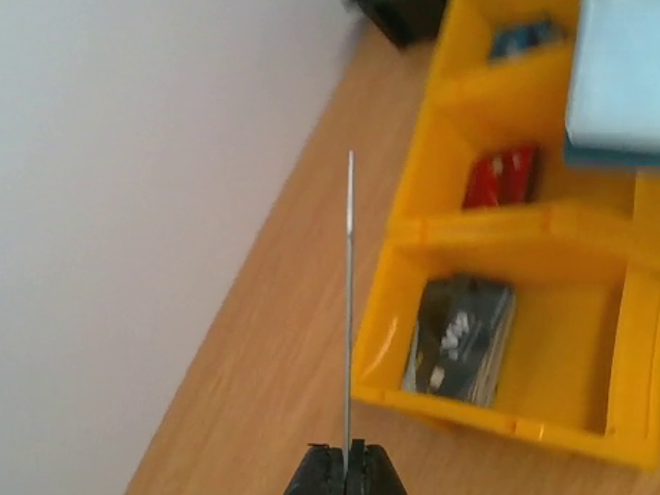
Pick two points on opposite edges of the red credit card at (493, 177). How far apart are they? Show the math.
Actual size ≈ 5.3 cm
Opposite edges: (469, 179), (533, 175)
Size in the image = sqrt((533 - 469)^2 + (179 - 175)^2) = 64 px
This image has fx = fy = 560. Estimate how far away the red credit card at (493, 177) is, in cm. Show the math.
Distance = focal length * actual size / size in the image = 560 * 5.3 / 64 = 46.4 cm
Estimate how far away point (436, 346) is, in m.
0.39
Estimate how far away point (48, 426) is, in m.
0.57
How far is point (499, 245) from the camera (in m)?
0.34
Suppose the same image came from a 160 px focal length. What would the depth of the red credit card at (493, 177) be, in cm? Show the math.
Distance = focal length * actual size / size in the image = 160 * 5.3 / 64 = 13.2 cm
